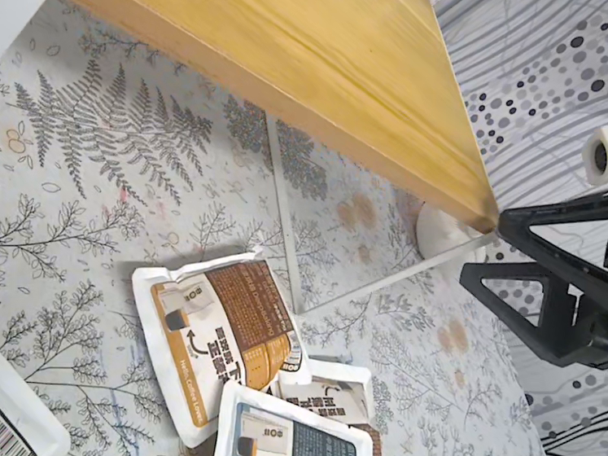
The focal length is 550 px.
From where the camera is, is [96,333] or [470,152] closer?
[96,333]

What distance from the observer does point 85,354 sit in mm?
279

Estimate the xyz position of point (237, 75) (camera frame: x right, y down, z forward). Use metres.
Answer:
(-0.024, -0.049, 0.189)

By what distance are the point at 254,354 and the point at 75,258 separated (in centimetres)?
11.9

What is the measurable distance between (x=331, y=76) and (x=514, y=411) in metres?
0.57

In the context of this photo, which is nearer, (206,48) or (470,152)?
(206,48)

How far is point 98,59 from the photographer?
14.36 inches

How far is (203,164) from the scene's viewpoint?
1.329ft

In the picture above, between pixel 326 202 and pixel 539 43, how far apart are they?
495 mm

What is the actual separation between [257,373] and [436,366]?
286 mm

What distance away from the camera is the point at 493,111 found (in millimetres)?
857

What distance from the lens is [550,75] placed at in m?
0.81

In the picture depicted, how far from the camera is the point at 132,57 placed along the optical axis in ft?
1.28

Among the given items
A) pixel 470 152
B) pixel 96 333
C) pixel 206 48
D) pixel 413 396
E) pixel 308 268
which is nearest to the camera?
pixel 206 48

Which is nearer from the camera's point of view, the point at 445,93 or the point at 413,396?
the point at 445,93

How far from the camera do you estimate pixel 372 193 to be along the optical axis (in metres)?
0.60

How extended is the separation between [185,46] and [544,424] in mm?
766

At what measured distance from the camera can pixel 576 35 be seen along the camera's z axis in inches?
31.47

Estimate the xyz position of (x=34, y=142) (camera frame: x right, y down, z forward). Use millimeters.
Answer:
(-153, -45, 302)

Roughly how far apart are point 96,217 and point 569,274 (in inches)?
10.38

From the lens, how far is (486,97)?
0.86 metres

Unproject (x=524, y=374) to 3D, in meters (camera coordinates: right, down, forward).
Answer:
(0.305, 0.193, 0.794)

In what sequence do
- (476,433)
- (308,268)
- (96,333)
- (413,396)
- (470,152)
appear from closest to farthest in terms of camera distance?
1. (96,333)
2. (470,152)
3. (308,268)
4. (413,396)
5. (476,433)
